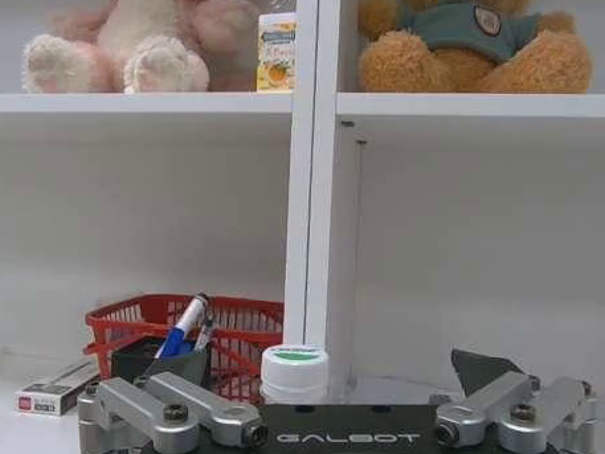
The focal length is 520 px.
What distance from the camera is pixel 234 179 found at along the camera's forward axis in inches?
28.02

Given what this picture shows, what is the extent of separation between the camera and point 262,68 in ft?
1.609

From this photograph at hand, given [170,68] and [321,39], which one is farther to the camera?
[170,68]

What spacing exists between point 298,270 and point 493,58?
0.293 metres

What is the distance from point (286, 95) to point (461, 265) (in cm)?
34.0

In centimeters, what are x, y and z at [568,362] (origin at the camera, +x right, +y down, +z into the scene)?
(33.2, 16.8, 63.6)

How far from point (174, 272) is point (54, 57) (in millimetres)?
325

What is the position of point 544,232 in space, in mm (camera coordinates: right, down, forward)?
(299, 7, 636)

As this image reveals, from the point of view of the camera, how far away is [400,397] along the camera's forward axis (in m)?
0.617

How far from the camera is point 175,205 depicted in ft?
2.394

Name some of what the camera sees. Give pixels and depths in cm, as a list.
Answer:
- jar (294, 373): 23.1 cm

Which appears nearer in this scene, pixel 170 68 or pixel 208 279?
pixel 170 68

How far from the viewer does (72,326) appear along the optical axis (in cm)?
76.8

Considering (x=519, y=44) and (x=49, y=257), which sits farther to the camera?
(x=49, y=257)

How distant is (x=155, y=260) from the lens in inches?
29.06

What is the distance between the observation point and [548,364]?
64.1 centimetres

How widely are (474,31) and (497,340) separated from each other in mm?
374

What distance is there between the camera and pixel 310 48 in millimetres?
448
